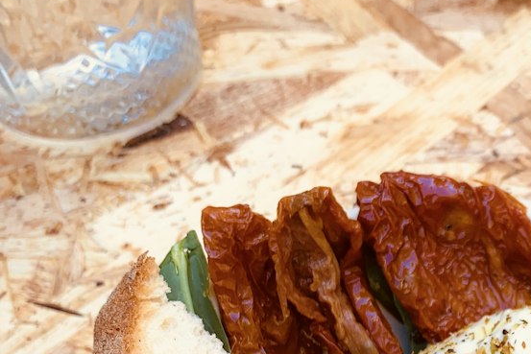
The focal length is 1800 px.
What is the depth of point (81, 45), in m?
0.582
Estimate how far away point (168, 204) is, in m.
0.579
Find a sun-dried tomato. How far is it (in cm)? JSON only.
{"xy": [268, 322], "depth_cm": 47.1}
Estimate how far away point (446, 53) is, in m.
0.627
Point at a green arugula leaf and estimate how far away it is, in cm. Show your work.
Position in the image: (192, 284)
Endpoints: (176, 243), (229, 353)
Span in the image = sqrt((229 - 176)^2 + (353 - 243)^2) = 122 px
Real span ≈ 3.1 cm
Depth = focal length * real span / span in the image = 1800 * 3.1 / 122 = 45.7 cm
